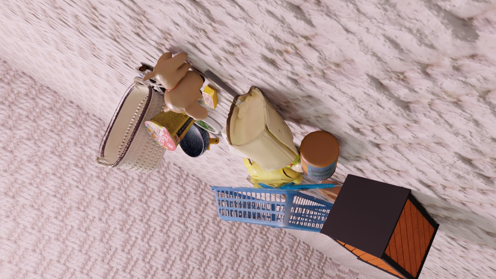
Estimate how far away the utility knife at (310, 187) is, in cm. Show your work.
Edge pixels: (279, 188), (341, 185)
Actual size parallel to the image plane ≈ 15.5 cm
Apparent size = √((341 − 279)² + (188 − 185)²) = 62 px
Focal length ≈ 360 px
Distance from the camera = focal length × actual size / apparent size = 360 × 15.5 / 62 = 90.0 cm
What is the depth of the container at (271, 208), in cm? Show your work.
Edge pixels: (215, 201), (329, 213)
Actual size parallel to the image plane ≈ 32.8 cm
Apparent size = √((329 − 215)² + (213 − 201)²) = 115 px
Distance from the camera = focal length × actual size / apparent size = 360 × 32.8 / 115 = 102.7 cm
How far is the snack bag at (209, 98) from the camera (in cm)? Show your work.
Edge pixels: (208, 85), (211, 108)
Actual size parallel to the image plane ≈ 4.9 cm
Apparent size = √((211 − 208)² + (108 − 85)²) = 23 px
Distance from the camera = focal length × actual size / apparent size = 360 × 4.9 / 23 = 76.7 cm
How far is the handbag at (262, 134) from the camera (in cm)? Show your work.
Edge pixels: (234, 97), (284, 167)
Actual size parallel to the image plane ≈ 15.0 cm
Apparent size = √((284 − 234)² + (167 − 97)²) = 86 px
Distance from the camera = focal length × actual size / apparent size = 360 × 15.0 / 86 = 62.8 cm
